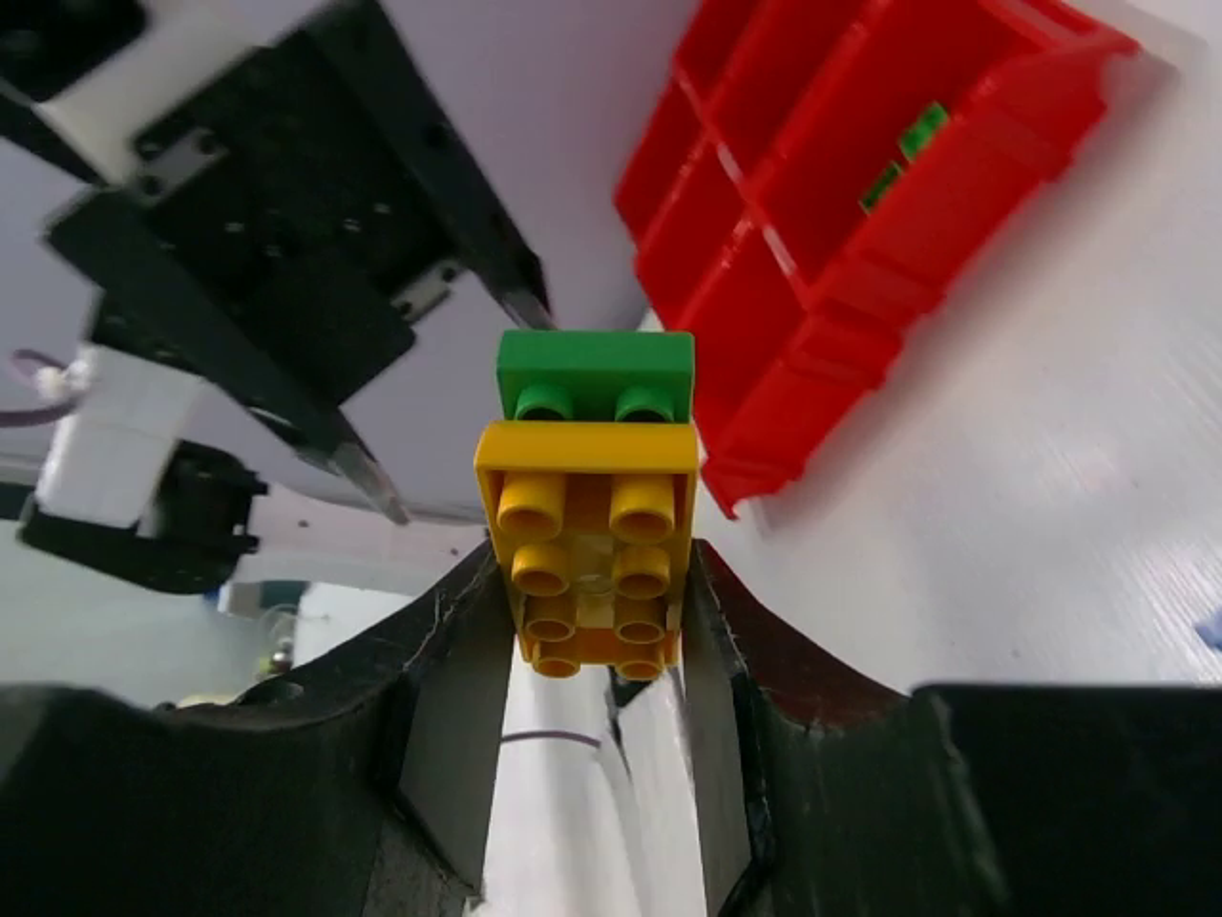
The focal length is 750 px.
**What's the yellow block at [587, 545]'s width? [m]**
0.031

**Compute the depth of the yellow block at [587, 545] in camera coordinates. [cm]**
12.2

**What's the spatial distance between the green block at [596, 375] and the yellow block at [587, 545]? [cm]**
2.7

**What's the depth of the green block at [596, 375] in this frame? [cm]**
11.8

